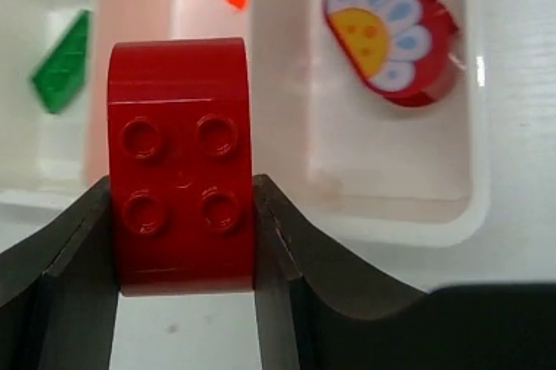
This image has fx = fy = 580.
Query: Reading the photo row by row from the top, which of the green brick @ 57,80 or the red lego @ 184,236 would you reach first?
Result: The green brick
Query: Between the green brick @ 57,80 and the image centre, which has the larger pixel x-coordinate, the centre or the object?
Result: The centre
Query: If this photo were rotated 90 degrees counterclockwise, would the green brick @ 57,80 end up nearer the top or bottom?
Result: Bottom
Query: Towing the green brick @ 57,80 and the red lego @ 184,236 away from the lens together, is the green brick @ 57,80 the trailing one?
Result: No
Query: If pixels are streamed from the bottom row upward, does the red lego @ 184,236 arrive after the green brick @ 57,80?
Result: No
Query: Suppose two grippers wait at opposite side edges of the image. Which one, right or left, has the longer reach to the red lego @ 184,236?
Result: Right
